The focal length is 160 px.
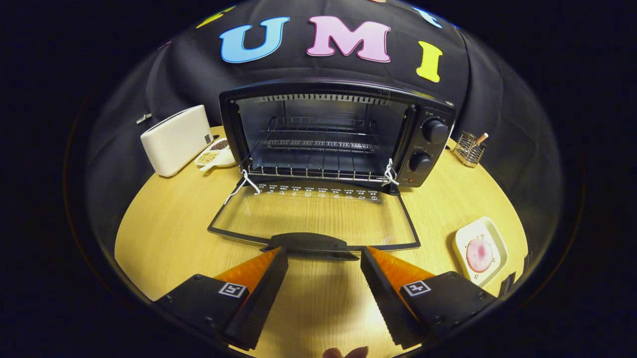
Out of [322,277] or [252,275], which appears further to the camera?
[322,277]

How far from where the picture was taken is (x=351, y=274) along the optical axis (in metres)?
0.181

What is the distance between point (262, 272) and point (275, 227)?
0.136 metres

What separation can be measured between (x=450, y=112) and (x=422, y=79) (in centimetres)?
64.4

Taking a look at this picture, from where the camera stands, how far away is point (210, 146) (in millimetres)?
377

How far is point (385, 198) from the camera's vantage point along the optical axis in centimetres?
28.1

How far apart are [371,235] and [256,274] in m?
0.180

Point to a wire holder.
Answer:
(469, 148)

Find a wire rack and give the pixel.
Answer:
[319,141]

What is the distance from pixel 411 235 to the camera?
0.727ft

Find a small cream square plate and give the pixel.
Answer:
[492,236]

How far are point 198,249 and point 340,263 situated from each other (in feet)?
0.726

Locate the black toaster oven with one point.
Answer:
(344, 134)

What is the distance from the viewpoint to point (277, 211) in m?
0.255

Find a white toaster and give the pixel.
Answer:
[176, 139]

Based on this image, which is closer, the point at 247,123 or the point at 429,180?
the point at 247,123

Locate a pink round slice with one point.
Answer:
[478, 254]

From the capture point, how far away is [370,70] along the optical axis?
0.489 m

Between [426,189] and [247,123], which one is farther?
[426,189]

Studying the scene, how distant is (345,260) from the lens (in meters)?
0.191

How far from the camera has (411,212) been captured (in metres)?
0.261

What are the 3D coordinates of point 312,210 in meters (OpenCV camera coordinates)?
(-0.016, 0.046, 0.258)

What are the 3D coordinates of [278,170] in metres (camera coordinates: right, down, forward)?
(-0.072, -0.028, 0.256)
